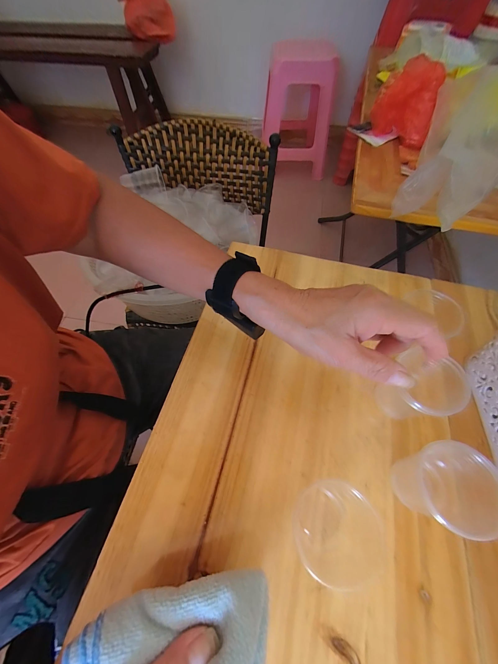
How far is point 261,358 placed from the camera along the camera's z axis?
32.0 cm

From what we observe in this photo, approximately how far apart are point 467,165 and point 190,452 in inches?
18.62

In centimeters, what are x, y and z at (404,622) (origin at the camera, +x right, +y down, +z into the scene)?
(12.8, 23.9, 20.4)

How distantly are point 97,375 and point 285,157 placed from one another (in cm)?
154.4

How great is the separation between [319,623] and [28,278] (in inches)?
15.31

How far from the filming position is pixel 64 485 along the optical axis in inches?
10.50

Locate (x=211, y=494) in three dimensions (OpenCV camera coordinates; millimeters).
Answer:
(-38, 162, 247)

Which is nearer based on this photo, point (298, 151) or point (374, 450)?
point (374, 450)

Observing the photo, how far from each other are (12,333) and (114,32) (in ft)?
5.118

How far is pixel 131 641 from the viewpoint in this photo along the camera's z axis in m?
0.153

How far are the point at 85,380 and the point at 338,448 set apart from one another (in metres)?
0.320

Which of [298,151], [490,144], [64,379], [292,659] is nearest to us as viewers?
[292,659]

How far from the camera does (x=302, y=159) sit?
139.8cm

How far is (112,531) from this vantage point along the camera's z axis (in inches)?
9.18

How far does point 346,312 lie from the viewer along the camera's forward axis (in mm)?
183

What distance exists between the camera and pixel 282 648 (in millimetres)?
195

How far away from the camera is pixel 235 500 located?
0.802 ft

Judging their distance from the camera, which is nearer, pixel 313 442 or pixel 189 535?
pixel 189 535

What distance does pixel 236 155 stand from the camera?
573 mm

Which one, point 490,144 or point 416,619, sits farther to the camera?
point 490,144

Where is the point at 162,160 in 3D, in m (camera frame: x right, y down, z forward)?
(-0.206, -0.406, 0.587)

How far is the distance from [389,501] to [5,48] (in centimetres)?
183.2

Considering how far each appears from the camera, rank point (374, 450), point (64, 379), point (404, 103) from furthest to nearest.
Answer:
point (404, 103) > point (64, 379) > point (374, 450)
